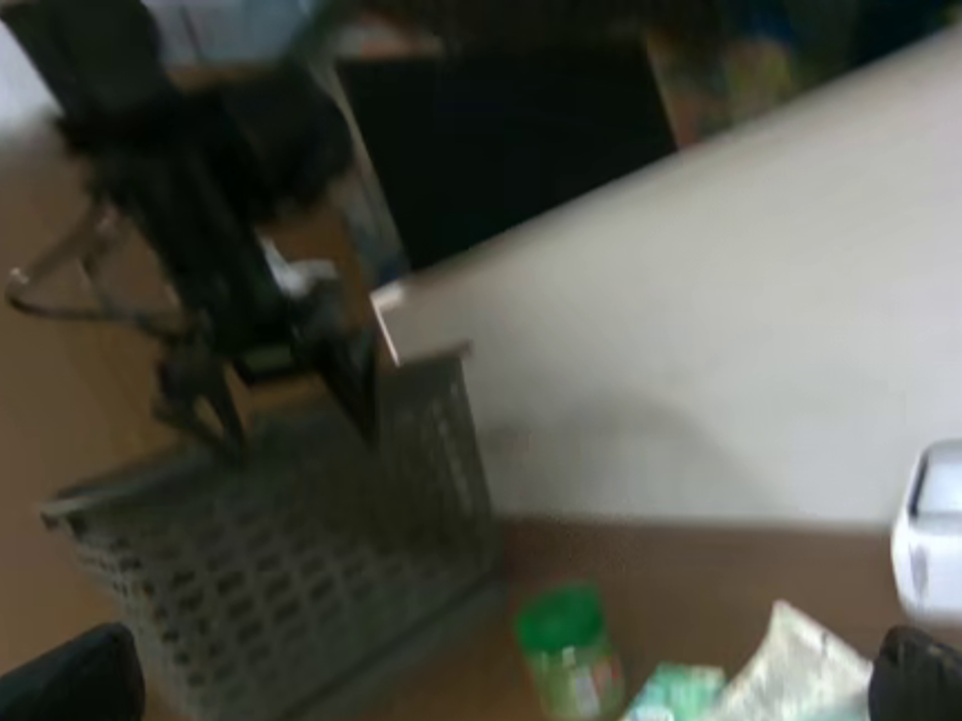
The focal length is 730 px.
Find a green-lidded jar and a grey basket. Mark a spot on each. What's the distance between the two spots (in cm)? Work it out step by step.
Green-lidded jar: pixel (561, 632), depth ≈ 52.9 cm
Grey basket: pixel (297, 568), depth ≈ 64.4 cm
Offset across the image ≈ 22.5 cm
Depth offset = 64.4 - 52.9 = 11.5 cm
Total distance = √(offset across the image² + depth offset²) = √(22.5² + 11.5²) = 25.3 cm
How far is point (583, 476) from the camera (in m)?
0.950
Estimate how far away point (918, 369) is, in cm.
60.1
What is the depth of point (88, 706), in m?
0.084
